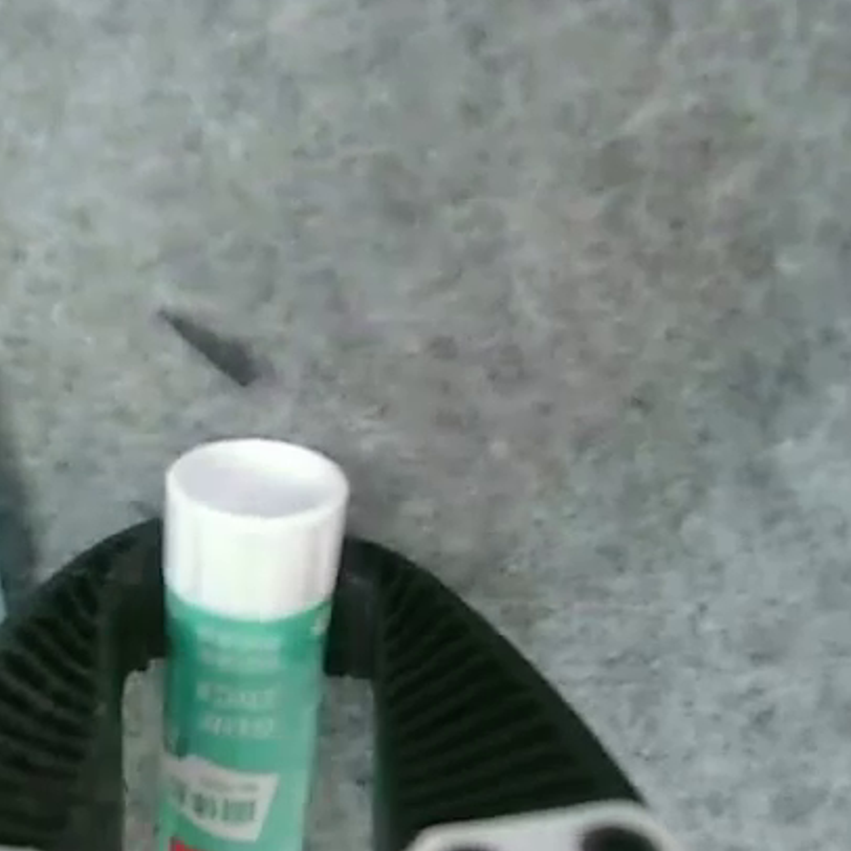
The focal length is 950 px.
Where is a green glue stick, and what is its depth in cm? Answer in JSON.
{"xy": [248, 684], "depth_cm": 10.3}
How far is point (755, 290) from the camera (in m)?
0.101
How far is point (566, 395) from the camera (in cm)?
10.7
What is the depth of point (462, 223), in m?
0.098
